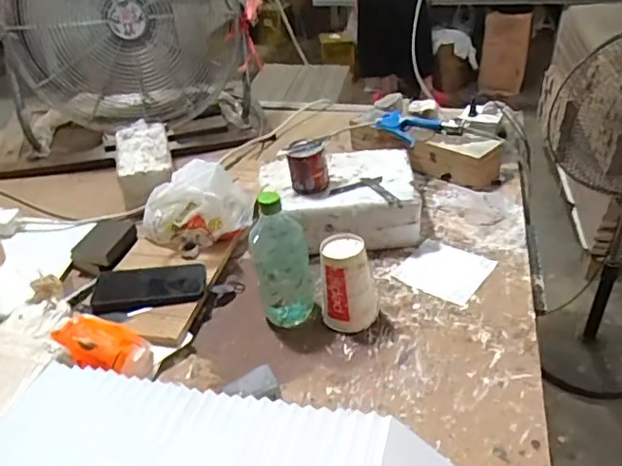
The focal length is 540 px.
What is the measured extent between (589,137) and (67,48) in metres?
1.740

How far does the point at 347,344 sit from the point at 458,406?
0.174 meters

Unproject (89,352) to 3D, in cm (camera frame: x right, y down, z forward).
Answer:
(-29.1, 15.7, 71.7)

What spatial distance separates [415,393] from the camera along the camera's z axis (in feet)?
2.238

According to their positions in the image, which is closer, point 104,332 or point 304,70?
point 104,332

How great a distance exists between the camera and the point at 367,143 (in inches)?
46.99

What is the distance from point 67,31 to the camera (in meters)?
1.187

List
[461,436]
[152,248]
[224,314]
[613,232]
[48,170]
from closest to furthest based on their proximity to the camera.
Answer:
[461,436]
[224,314]
[152,248]
[48,170]
[613,232]

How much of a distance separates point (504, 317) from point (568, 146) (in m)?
1.549

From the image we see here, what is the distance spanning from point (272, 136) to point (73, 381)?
0.835m

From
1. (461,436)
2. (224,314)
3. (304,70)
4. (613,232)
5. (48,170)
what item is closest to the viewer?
(461,436)

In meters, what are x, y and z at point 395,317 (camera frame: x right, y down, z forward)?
(0.123, 0.123, 0.793)

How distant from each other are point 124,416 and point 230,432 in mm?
119

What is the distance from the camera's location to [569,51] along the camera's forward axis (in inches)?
97.46

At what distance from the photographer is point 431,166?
1078 mm

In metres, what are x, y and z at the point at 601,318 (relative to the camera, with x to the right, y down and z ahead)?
(0.870, 0.255, 1.631)

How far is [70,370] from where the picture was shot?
2.097 feet

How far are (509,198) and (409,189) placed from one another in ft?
0.733

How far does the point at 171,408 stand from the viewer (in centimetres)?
58.3

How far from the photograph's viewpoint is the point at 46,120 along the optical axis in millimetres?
1333

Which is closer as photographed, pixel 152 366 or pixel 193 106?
pixel 152 366

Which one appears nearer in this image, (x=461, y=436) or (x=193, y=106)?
(x=461, y=436)

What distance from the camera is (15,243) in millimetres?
1029
